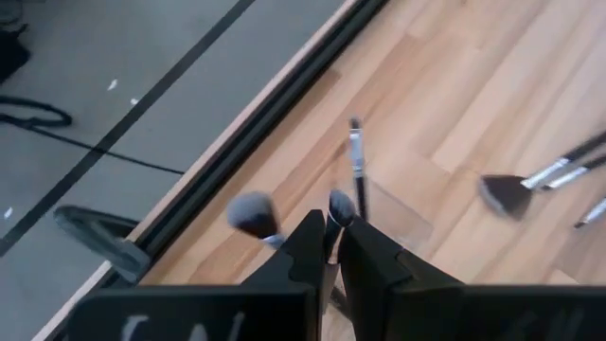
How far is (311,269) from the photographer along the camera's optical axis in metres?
0.065

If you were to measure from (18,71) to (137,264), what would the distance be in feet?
6.706

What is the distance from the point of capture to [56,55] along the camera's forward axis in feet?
5.299

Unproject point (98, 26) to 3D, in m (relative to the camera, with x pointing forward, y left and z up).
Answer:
(1.640, 1.116, 0.796)

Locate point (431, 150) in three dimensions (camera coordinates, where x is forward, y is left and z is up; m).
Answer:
(0.270, -0.111, 0.021)

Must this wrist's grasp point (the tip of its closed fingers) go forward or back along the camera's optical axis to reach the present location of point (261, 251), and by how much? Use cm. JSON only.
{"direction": "forward", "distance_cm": 15.4}

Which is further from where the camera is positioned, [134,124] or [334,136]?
[134,124]

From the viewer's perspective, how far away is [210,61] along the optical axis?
1452 millimetres

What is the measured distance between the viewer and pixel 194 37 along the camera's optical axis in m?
1.516

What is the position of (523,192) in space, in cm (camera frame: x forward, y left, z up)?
(24.6, -17.6, -1.6)

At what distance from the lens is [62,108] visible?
1.496 metres

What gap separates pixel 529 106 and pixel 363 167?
15.7 cm

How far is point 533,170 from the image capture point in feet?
0.823

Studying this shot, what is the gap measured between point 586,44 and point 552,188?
0.147m

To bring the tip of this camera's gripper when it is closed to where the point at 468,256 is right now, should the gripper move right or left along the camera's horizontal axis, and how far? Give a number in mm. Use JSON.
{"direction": "right", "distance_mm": 117}

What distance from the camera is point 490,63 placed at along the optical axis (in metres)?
0.287

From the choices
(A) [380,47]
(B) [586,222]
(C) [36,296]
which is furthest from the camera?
(C) [36,296]

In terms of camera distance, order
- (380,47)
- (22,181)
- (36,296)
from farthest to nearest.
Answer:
(22,181), (36,296), (380,47)

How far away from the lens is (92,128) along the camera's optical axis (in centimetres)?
143.0

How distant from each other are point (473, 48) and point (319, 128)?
6.65 inches

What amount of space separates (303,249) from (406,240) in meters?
0.196

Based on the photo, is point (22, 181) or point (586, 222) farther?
point (22, 181)

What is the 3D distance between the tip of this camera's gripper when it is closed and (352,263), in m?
0.027

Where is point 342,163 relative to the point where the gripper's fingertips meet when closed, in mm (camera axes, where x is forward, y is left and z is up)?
(168, -23, 28)

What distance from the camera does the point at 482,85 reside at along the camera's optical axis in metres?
0.281

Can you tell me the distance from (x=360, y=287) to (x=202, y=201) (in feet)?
0.757

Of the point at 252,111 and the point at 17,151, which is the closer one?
the point at 252,111
